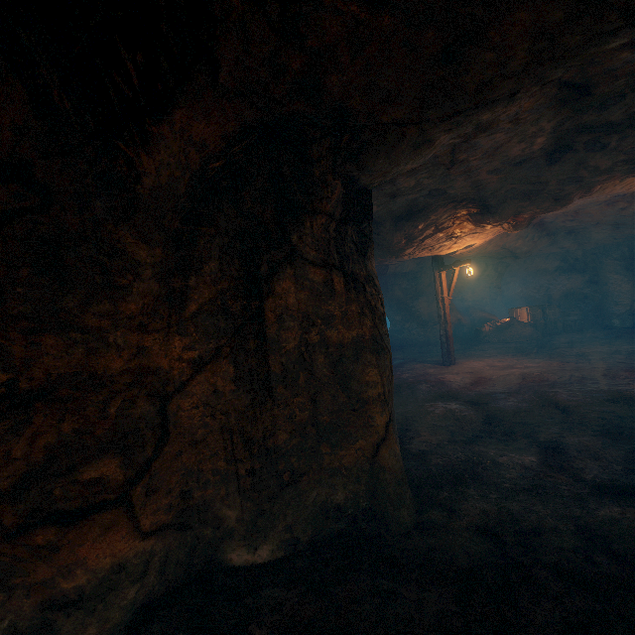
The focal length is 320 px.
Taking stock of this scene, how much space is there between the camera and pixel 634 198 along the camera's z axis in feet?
33.9

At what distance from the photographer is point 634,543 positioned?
3.15 meters

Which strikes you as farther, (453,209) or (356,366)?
(453,209)

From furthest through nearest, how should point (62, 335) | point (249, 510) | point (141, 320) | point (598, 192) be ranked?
1. point (598, 192)
2. point (249, 510)
3. point (141, 320)
4. point (62, 335)

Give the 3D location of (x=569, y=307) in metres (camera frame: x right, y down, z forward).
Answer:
(16.80, -0.70, 21.20)

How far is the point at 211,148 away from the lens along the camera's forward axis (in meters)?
2.80

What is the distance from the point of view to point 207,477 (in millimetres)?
3412

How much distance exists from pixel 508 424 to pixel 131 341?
23.1 feet

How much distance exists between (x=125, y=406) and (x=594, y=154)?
8395 millimetres

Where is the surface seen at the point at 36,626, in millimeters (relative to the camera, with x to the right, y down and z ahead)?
(-2320, 2550, 2619)

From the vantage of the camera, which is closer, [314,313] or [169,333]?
[169,333]

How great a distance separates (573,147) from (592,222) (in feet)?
28.5

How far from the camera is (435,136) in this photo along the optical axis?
3604 millimetres

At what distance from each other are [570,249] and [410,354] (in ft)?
35.5

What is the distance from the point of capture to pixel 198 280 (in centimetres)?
316

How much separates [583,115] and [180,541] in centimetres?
789

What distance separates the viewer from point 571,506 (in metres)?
3.82

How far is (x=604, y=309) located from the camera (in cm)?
1955

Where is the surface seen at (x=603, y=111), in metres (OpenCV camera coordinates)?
(4.32, -3.11, 4.79)

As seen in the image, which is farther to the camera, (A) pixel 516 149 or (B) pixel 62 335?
(A) pixel 516 149

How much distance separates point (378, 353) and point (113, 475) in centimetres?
321

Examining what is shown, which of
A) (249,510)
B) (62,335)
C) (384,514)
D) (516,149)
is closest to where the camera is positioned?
(62,335)

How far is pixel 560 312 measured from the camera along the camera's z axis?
1941 centimetres
